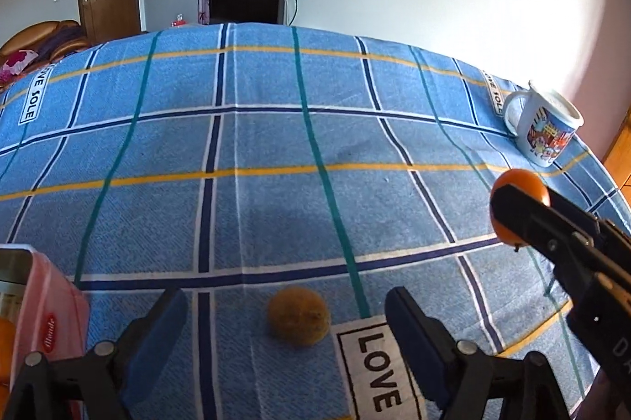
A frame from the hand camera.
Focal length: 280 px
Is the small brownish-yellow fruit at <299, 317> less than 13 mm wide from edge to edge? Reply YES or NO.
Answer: NO
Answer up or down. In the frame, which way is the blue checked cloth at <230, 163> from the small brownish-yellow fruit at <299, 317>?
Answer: up
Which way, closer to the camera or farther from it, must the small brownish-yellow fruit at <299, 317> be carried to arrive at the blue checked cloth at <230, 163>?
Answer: farther
